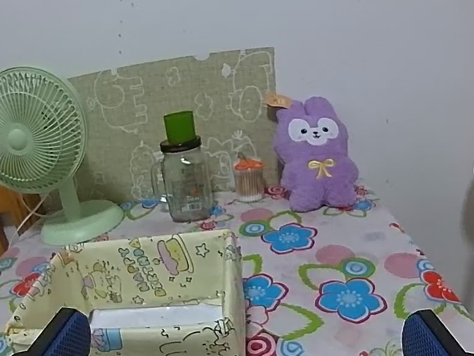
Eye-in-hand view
To bring the purple plush at (311, 137) to the middle of the view, should the viewport pan left or right?
Right
Would tapping the cartoon-printed fabric box at (161, 300) from the right move it closer to the middle of the image?
No
